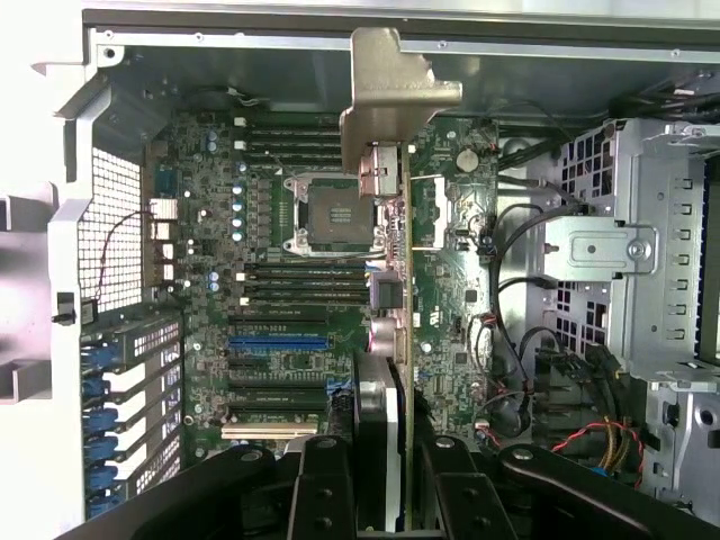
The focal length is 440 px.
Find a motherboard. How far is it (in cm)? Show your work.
Location: (281, 252)
Endpoints: (176, 288), (488, 257)
Size in the image = sqrt((488 - 176)**2 + (288 - 257)**2) = 314 px
Actual size ~ 28.5 cm
Depth = focal length * actual size / size in the image = 440 * 28.5 / 314 = 39.9 cm
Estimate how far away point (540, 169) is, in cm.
42.1
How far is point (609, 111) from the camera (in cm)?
36.5
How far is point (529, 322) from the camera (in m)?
0.424
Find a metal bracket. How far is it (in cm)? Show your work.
Location: (588, 248)
Endpoints: (546, 249), (655, 249)
Size in the image = 655 - 546 = 109 px
Actual size ~ 8.3 cm
Depth = focal length * actual size / size in the image = 440 * 8.3 / 109 = 33.5 cm
